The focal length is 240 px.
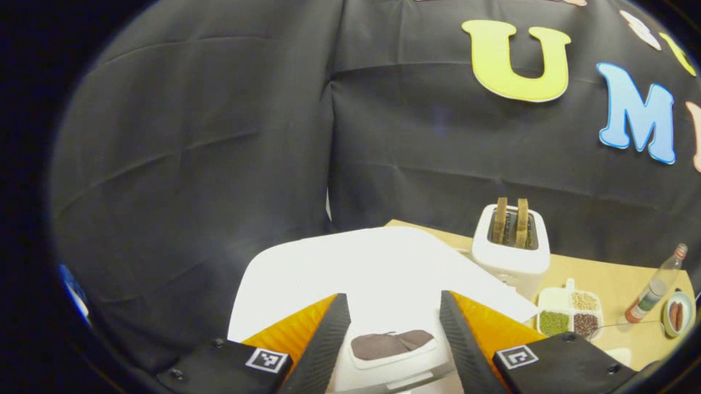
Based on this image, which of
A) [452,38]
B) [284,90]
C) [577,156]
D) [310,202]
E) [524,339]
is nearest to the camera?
[524,339]

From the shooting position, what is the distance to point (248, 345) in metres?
0.07

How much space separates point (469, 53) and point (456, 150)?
0.36 metres

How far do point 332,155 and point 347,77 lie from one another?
1.156ft

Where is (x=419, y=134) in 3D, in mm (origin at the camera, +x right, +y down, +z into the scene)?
(212, -229, 682)

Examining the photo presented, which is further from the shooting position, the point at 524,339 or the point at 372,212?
the point at 372,212

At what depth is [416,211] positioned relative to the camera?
782 millimetres

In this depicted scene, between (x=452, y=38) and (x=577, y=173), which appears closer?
(x=577, y=173)

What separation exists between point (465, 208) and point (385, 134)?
0.39 metres

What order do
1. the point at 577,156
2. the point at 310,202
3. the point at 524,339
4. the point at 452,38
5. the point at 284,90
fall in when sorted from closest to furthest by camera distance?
the point at 524,339 → the point at 577,156 → the point at 452,38 → the point at 284,90 → the point at 310,202

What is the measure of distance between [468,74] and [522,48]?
21.5cm

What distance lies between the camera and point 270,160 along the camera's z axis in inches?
28.52

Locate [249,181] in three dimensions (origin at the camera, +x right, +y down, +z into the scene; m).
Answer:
(-0.325, -0.058, 0.692)

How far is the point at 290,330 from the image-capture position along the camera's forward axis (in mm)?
96

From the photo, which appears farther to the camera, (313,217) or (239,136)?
(313,217)

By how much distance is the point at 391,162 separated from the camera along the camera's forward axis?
772 millimetres

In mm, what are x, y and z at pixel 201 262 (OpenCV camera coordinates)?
(-501, 232, 618)

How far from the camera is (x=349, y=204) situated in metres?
0.95

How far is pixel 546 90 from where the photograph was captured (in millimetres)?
397

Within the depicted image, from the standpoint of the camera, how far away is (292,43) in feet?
2.07

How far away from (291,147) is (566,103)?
883 millimetres

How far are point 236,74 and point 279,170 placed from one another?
0.40 m

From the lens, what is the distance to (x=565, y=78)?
342 millimetres
